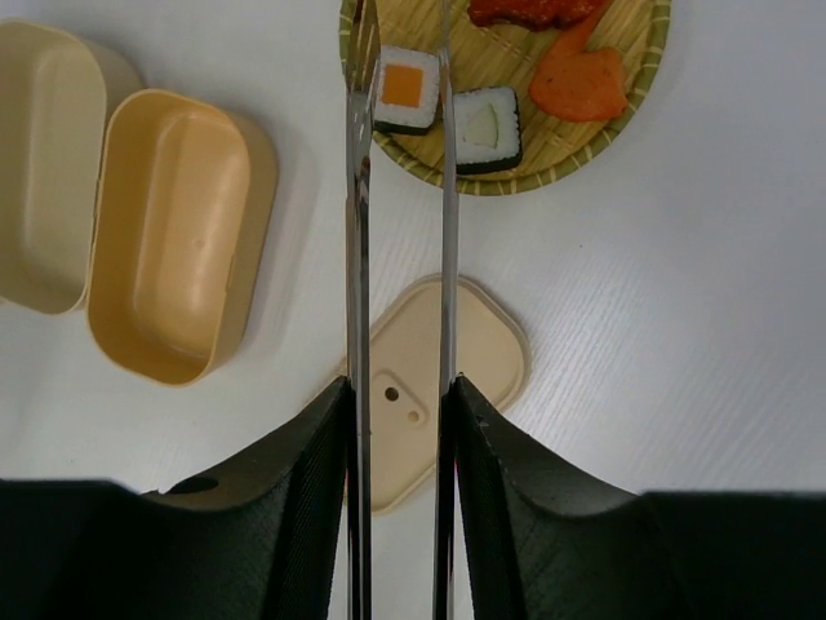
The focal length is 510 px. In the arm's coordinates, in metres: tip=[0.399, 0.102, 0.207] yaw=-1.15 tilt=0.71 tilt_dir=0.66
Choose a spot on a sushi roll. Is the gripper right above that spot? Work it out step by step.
Sushi roll: pixel (408, 74)
Going straight down, the gripper lands at: (461, 295)
Gap right in the image: about -0.028 m
Gap up in the image: about 0.125 m
Image right, in the arm's axes = (cos(yaw), sin(yaw)) = (cos(-1.15), sin(-1.15)) = (0.408, -0.913)
Image up, in the arm's axes = (-sin(yaw), cos(yaw)) = (0.913, 0.408)
Move = gap right * image right + gap up * image up = -0.028 * (0.408, -0.913) + 0.125 * (0.913, 0.408) = (0.103, 0.077) m
Goal = tip + move = (0.399, 0.102) + (0.103, 0.077) = (0.502, 0.179) m
Length of the move = sqrt(0.103^2 + 0.077^2) = 0.129 m
Lined up (within 0.02 m)? 0.129 >= 0.02, so no
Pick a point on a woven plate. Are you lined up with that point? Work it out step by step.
Woven plate: pixel (500, 54)
Going straight down, the gripper lands at: (461, 295)
Gap right in the image: about 0.020 m
Gap up in the image: about 0.140 m
Image right, in the arm's axes = (cos(yaw), sin(yaw)) = (cos(-1.15), sin(-1.15)) = (0.408, -0.913)
Image up, in the arm's axes = (-sin(yaw), cos(yaw)) = (0.913, 0.408)
Move = gap right * image right + gap up * image up = 0.020 * (0.408, -0.913) + 0.140 * (0.913, 0.408) = (0.136, 0.039) m
Goal = tip + move = (0.399, 0.102) + (0.136, 0.039) = (0.535, 0.141) m
Length of the move = sqrt(0.136^2 + 0.039^2) = 0.141 m
Lined up (within 0.02 m)? 0.141 >= 0.02, so no
